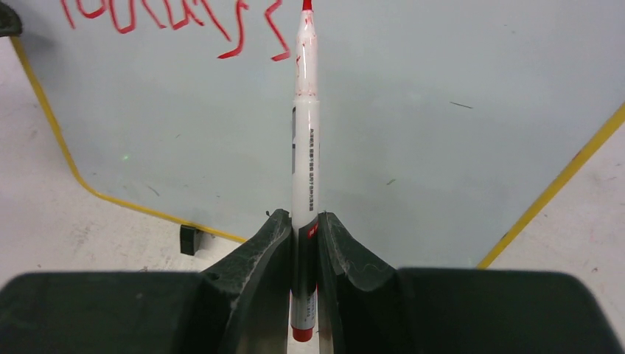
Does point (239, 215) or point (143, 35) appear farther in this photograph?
point (239, 215)

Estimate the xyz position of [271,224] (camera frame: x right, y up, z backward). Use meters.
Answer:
(-0.014, -0.018, -0.117)

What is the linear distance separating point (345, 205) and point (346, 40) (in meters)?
0.114

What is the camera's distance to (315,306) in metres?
0.121

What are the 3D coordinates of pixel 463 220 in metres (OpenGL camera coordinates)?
(0.103, -0.029, -0.214)

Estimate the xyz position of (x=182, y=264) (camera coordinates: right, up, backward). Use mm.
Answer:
(-122, -84, -305)

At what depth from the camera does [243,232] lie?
0.278m

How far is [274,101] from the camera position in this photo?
19.1 cm

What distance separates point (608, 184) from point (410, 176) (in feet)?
0.844

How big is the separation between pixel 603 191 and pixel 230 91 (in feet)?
1.196

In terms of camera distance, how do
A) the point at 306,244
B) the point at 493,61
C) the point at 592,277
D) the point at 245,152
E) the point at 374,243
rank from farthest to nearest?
the point at 592,277 → the point at 374,243 → the point at 245,152 → the point at 493,61 → the point at 306,244

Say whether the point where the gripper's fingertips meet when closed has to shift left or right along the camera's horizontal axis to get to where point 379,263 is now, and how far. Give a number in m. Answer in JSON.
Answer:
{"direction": "right", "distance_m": 0.021}

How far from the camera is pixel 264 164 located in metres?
0.224

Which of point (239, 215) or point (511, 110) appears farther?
point (239, 215)

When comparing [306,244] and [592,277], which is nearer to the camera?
[306,244]

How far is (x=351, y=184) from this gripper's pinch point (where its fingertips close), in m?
0.076

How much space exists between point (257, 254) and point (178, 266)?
25.1 centimetres

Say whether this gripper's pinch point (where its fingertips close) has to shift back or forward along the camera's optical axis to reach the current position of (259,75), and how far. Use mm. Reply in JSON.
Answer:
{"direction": "forward", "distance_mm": 33}

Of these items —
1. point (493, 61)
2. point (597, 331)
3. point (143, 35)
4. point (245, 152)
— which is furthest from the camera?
point (245, 152)

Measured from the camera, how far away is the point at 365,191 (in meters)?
0.218

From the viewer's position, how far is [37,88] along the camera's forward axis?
0.229 metres

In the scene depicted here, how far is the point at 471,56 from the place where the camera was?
0.151m

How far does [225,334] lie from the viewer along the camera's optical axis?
0.044 meters

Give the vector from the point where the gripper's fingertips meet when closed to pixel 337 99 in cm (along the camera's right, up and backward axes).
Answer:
(1.8, 6.2, -3.2)

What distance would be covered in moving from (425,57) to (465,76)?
0.072 feet

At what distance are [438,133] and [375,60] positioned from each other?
0.055 meters

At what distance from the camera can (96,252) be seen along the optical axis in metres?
0.308
